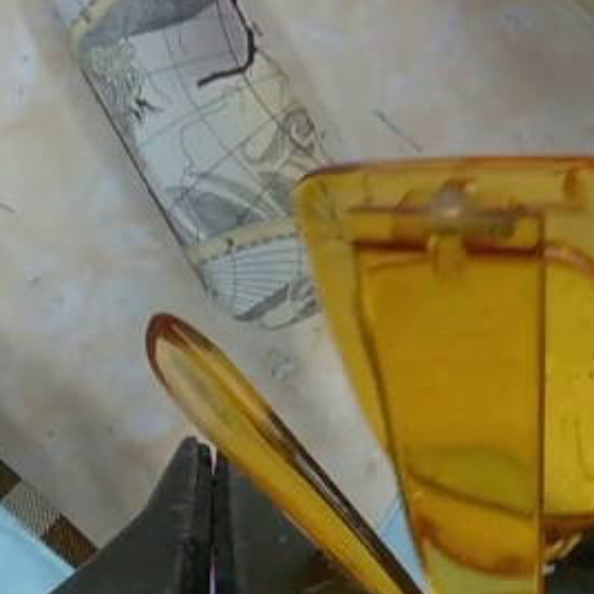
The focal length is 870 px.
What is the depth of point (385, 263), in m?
0.09
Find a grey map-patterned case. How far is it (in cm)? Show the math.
Location: (208, 118)
Endpoints: (131, 154), (278, 69)
Size in the image = √((278 - 131)² + (154 - 69)²) = 170 px
True size ≈ 5.9 cm
Distance = focal length · true size / size in the image = 870 · 5.9 / 170 = 30.2 cm
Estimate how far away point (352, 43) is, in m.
0.33
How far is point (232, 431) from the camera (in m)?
0.13
